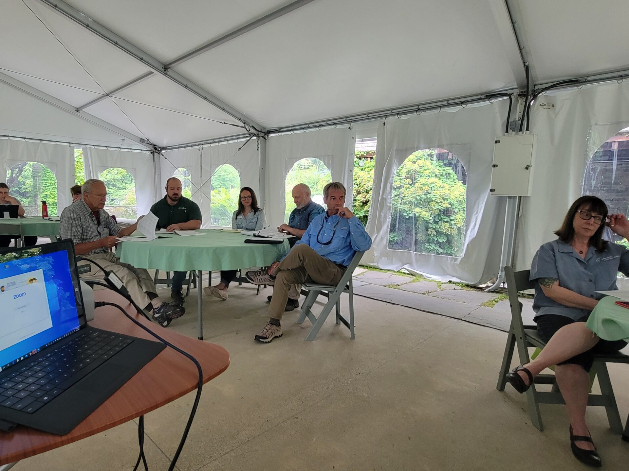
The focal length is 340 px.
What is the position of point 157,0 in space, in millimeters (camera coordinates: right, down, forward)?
(-1692, -2518, 3453)

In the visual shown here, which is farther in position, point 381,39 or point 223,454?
point 381,39

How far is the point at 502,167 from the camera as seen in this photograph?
13.3 ft

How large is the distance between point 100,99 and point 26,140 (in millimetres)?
1889

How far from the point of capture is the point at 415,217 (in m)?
4.91

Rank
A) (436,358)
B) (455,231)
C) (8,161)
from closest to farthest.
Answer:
(436,358)
(455,231)
(8,161)

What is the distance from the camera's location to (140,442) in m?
1.08

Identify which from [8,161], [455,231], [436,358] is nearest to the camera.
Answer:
[436,358]

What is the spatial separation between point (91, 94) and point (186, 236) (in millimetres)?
5339

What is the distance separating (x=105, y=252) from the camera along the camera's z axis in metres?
2.57

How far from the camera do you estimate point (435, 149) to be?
4680 mm

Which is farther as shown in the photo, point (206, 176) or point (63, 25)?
point (206, 176)

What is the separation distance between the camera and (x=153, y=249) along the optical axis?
223cm

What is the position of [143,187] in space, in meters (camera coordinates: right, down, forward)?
(-4.51, -1.25, 8.43)

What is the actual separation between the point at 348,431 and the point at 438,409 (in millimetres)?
539

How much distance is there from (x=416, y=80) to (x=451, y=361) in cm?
319

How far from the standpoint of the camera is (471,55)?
3606mm

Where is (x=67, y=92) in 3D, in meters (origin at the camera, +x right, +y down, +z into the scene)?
(-4.89, -2.84, 6.15)

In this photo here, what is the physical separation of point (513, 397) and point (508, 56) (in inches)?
120

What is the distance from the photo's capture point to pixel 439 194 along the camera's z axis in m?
4.69

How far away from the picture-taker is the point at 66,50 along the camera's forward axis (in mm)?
4610

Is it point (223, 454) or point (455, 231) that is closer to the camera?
point (223, 454)

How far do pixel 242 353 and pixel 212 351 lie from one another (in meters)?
1.64
